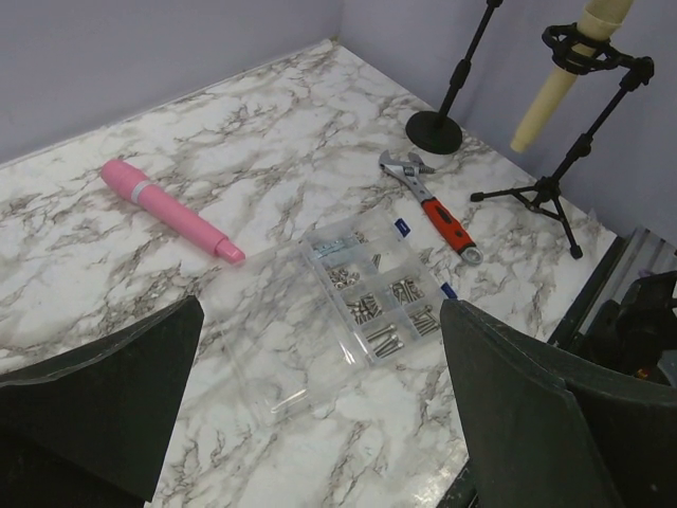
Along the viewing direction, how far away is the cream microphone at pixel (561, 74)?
Approximately 54.6 cm
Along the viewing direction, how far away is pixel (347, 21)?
Approximately 91.7 cm
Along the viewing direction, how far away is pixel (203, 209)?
Approximately 59.8 cm
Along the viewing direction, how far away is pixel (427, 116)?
Approximately 79.6 cm
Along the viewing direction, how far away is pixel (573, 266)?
Approximately 66.7 cm
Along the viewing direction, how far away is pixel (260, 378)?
Approximately 47.8 cm
